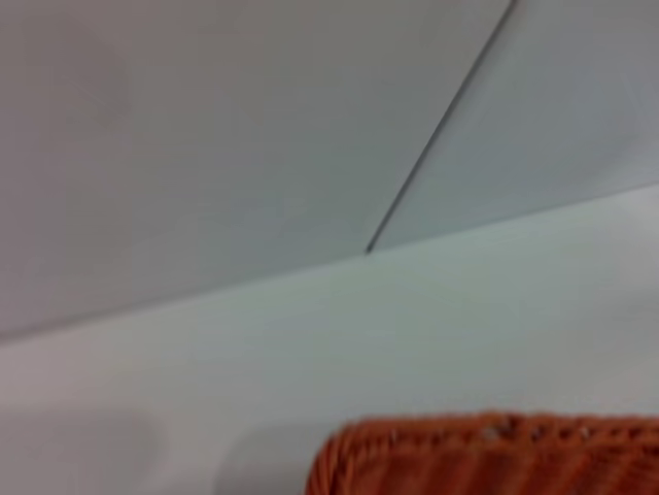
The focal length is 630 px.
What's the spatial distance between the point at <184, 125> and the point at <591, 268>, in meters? That's roughly 0.347 meters.
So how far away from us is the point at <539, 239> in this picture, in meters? Its depth is about 0.474 meters.
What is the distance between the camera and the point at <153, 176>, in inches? Estimated at 10.2 inches.
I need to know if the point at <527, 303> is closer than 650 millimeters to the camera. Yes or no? Yes.
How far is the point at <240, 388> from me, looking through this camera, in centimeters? Depth: 32.4 centimeters.
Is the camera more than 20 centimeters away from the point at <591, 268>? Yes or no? Yes.
